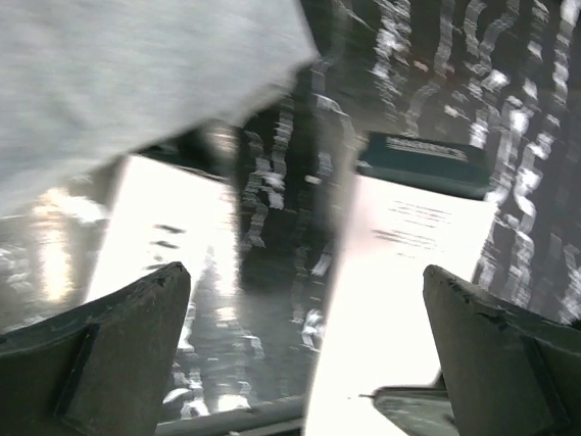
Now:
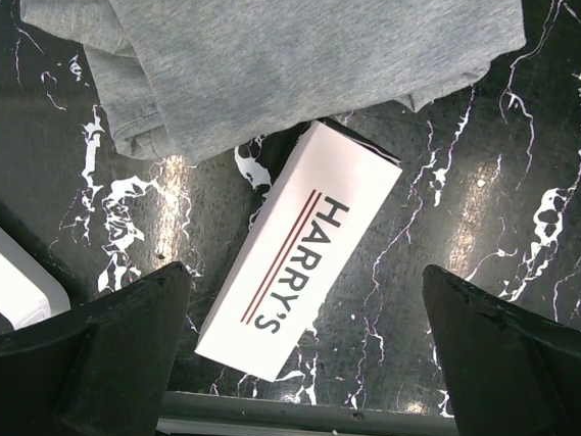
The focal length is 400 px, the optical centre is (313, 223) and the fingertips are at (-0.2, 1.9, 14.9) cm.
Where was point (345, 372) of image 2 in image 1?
[228, 377]
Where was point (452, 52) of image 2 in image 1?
[252, 71]
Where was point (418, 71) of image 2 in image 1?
[222, 93]
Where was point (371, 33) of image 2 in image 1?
[166, 64]
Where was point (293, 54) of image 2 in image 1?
[91, 93]
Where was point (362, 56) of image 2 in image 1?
[163, 87]
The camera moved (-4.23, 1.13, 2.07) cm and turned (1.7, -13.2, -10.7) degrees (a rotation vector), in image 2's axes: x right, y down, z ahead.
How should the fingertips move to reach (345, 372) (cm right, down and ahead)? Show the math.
Match in image 1: (228, 377)
Lens distortion: small
Corrected for the turn = (228, 377) rotated by (-1.7, 13.2, 10.7) degrees = (293, 376)
Parallax in x = 293 − 345 = -52 px
Pixels from centre = 293 − 313 = -20 px
Depth = (focal length × move right − pixels from centre × move ahead) ÷ parallax = (400 × (-4.23) − (-20) × 2.07) ÷ (-52) = (-1692 − (-41.4)) ÷ (-52) = -1650.6 ÷ (-52) = 31.7 cm
Right of the camera = (x − centre x) × depth ÷ focal length = (345 − 313) × 31.7 ÷ 400 = 2.5 cm
Down from the camera = (y − centre y) × depth ÷ focal length = (372 − 223) × 31.7 ÷ 400 = 11.8 cm
From the fingertips = (right, down, depth) − fingertips = (2.5, 11.8, 31.7) − (-0.2, 1.9, 14.9) = (2.7, 9.9, 16.8) cm
Between the fingers? no
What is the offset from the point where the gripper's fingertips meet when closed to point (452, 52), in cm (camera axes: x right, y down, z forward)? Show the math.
Match in image 1: (252, 71)
Lens distortion: small
Corrected for the turn = (252, 71) rotated by (-1.7, 13.2, 10.7) degrees = (372, 84)
Parallax in x = 372 − 452 = -80 px
Pixels from centre = 372 − 313 = 59 px
Depth = (focal length × move right − pixels from centre × move ahead) ÷ parallax = (400 × (-4.23) − 59 × 2.07) ÷ (-80) = (-1692 − 122.13) ÷ (-80) = -1814.13 ÷ (-80) = 22.7 cm
Right of the camera = (x − centre x) × depth ÷ focal length = (452 − 313) × 22.7 ÷ 400 = 7.9 cm
Down from the camera = (y − centre y) × depth ÷ focal length = (52 − 223) × 22.7 ÷ 400 = -9.7 cm
From the fingertips = (right, down, depth) − fingertips = (7.9, -9.7, 22.7) − (-0.2, 1.9, 14.9) = (8.1, -11.6, 7.8) cm
Between the fingers? no
